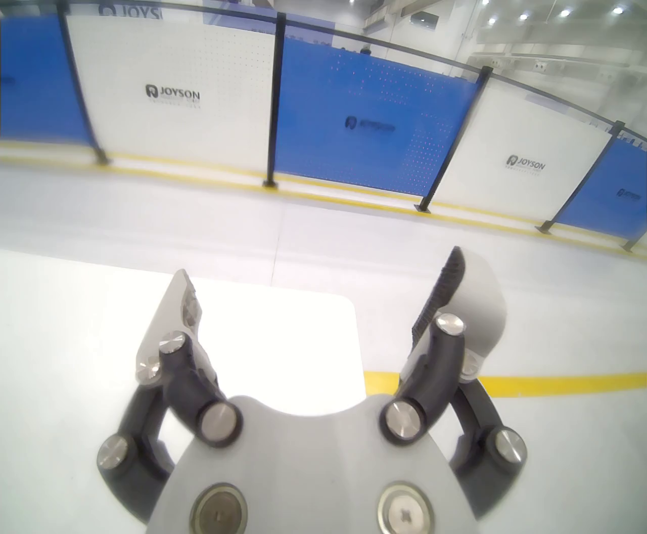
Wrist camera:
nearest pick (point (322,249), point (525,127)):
point (322,249)
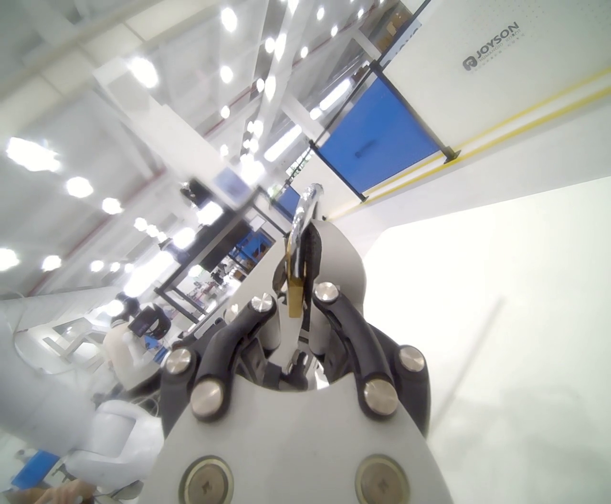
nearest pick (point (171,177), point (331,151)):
point (331,151)
